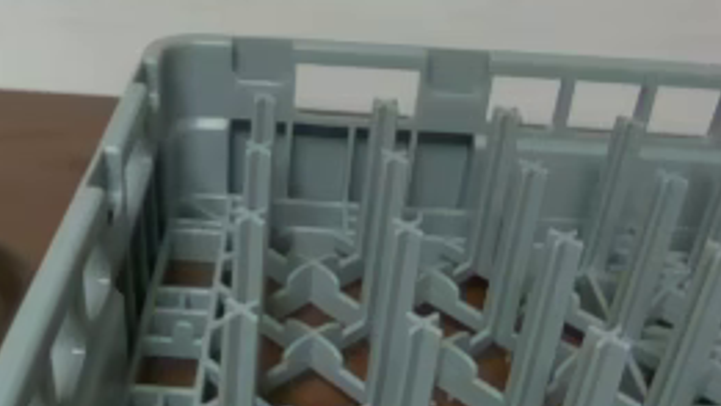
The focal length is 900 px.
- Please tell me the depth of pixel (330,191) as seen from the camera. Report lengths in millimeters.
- 444 mm
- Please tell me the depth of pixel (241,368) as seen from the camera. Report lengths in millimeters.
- 258 mm
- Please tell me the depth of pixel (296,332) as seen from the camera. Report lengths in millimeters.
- 366 mm
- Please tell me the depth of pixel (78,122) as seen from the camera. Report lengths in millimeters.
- 555 mm
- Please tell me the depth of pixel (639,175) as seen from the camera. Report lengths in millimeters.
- 418 mm
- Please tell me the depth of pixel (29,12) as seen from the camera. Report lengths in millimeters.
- 562 mm
